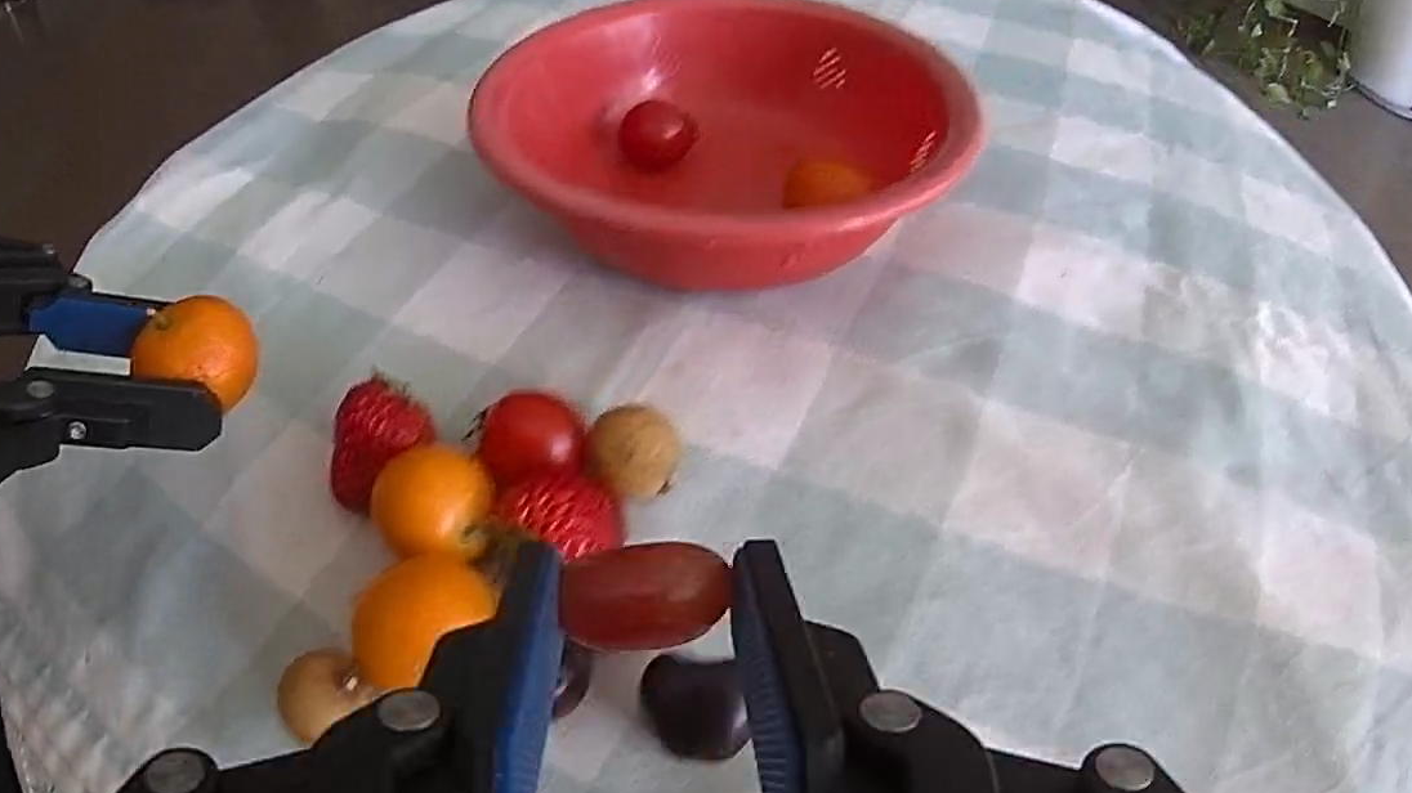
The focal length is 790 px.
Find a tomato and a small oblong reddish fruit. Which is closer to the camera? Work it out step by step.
Tomato: at (528, 433), depth ≈ 22.3 cm
Small oblong reddish fruit: at (651, 595), depth ≈ 11.3 cm
Comparison: 11.3 < 22.3
Closer to the camera: small oblong reddish fruit
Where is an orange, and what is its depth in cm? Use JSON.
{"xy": [415, 600], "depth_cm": 18.3}
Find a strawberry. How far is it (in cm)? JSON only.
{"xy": [379, 421], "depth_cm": 22.9}
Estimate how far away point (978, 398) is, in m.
0.243
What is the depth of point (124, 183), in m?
1.481
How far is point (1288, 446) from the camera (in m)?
0.212
